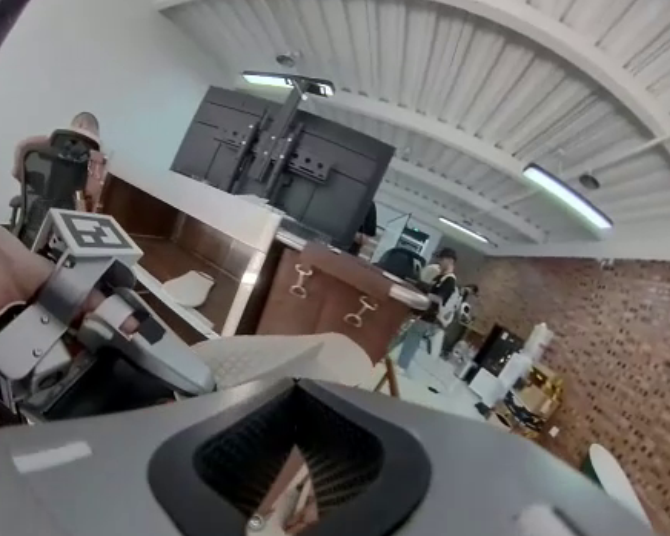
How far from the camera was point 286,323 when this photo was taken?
445 mm

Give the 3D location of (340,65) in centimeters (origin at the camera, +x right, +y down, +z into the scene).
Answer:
(13.3, -220.1, 206.1)

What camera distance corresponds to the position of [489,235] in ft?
15.323

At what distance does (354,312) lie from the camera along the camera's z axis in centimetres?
41.4

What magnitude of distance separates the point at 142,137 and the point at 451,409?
4547 millimetres

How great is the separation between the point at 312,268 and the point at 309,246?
0.040 m

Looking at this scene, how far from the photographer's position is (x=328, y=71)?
2228mm

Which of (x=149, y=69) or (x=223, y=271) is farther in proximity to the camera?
(x=149, y=69)

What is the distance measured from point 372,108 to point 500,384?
3.807 metres

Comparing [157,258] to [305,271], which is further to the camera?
[157,258]

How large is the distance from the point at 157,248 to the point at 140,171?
0.400 m

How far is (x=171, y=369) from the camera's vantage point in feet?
0.439

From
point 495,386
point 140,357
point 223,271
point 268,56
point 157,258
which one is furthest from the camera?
point 495,386

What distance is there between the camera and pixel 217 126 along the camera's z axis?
42.35 inches

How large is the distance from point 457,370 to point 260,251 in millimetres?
4137

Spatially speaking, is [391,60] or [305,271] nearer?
[305,271]

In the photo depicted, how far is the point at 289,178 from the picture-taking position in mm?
1114

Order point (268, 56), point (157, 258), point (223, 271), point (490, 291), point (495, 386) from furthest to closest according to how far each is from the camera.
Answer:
point (490, 291) → point (495, 386) → point (268, 56) → point (223, 271) → point (157, 258)

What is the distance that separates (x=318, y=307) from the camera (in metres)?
0.427

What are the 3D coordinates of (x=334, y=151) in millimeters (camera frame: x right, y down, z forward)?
(8, -600, 1122)

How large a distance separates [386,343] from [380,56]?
2543mm

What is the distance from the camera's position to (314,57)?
203.6cm

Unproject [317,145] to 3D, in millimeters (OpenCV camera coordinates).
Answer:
(-78, -637, 1116)
